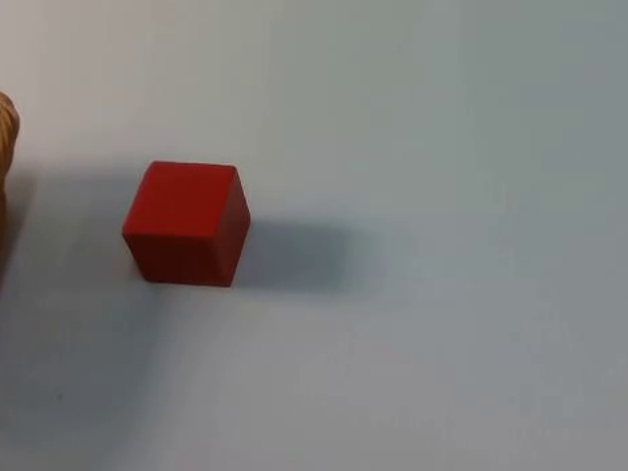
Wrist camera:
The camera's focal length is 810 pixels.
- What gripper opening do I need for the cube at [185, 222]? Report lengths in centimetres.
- 7.0 cm.
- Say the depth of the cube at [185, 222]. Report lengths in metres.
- 0.428 m.
